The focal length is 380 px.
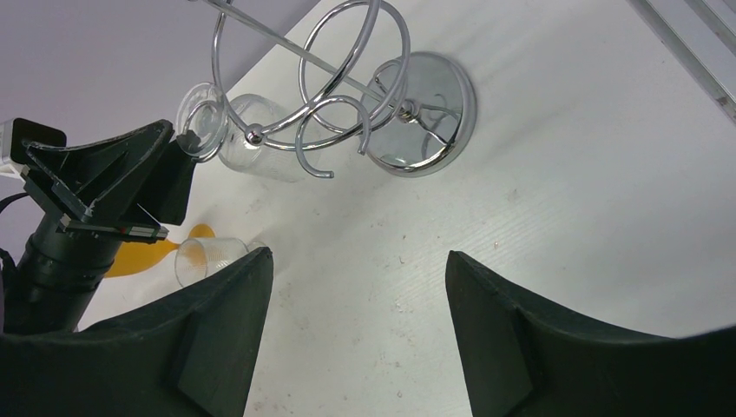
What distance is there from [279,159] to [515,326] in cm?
25.4

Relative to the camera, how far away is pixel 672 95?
33.1 cm

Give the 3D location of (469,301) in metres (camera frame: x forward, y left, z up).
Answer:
(0.114, -0.032, -0.028)

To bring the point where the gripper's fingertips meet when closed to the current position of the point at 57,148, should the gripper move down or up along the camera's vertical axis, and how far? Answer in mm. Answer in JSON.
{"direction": "up", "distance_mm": 63}

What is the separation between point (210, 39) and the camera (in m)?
0.540

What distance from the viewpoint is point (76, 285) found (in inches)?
11.66

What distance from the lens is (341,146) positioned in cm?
50.6

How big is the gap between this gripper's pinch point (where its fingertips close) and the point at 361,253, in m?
0.333

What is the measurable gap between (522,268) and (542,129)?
0.143 m

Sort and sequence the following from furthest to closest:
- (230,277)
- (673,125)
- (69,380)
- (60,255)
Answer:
(673,125)
(60,255)
(230,277)
(69,380)

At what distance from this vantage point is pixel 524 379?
0.251 feet

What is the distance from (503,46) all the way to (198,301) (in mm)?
421

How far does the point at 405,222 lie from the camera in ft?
1.483

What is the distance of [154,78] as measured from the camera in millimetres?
558

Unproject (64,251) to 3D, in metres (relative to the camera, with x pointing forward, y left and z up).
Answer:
(0.283, 0.228, -0.033)

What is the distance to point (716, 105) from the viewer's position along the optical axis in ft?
1.036

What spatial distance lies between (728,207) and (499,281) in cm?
33.0

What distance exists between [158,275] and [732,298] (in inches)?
31.01

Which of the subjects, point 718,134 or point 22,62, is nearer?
point 718,134

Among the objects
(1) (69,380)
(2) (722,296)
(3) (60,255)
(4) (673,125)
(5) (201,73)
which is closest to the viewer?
(1) (69,380)

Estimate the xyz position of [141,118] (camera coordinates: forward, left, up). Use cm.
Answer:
(61.7, 36.9, 14.7)

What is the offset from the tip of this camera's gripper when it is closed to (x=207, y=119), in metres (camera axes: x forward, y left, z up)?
(0.133, 0.115, 0.085)

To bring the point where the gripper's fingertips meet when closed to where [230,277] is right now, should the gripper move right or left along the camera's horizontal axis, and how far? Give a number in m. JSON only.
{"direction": "left", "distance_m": 0.035}

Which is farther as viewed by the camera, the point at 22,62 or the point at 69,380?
the point at 22,62

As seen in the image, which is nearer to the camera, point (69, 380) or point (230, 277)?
point (69, 380)

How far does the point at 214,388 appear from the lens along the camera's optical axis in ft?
0.298

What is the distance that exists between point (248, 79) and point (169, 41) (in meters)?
0.126
